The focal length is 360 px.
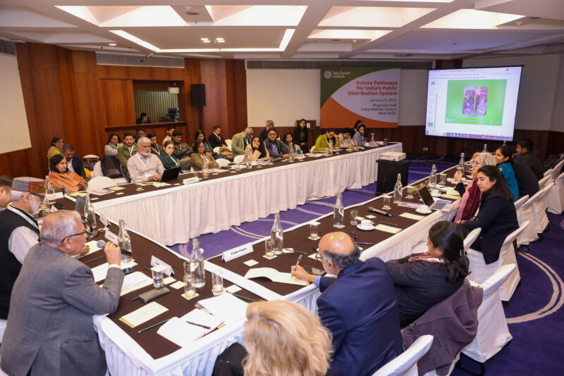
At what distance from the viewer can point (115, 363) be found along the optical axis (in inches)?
71.6

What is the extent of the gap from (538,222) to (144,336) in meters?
5.39

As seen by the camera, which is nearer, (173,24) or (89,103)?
(173,24)

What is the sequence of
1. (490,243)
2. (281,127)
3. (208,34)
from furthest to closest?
(281,127)
(208,34)
(490,243)

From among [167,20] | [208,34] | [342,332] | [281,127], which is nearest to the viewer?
[342,332]

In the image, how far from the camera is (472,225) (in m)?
3.43

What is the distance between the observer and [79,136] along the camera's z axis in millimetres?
8531

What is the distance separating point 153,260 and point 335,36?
6559 millimetres

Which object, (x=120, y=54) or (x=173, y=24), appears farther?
(x=120, y=54)

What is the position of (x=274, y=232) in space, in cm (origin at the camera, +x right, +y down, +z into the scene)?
(-6, 34, 271)

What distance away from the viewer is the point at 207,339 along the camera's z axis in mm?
1714

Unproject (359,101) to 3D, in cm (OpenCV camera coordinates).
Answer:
(247, -276, 1157)

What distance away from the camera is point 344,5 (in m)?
4.53

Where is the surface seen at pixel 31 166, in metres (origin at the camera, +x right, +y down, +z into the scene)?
(-5.05, -0.43, 7.28)

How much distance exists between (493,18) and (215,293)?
7.08m

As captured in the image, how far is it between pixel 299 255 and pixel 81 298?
4.66 feet

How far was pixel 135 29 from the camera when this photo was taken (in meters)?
5.72

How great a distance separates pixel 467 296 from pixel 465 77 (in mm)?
9682

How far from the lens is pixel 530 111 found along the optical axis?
399 inches

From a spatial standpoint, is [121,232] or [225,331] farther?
[121,232]

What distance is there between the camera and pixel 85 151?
8617 millimetres

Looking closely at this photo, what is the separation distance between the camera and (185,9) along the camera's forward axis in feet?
15.5

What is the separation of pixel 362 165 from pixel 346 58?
184 inches
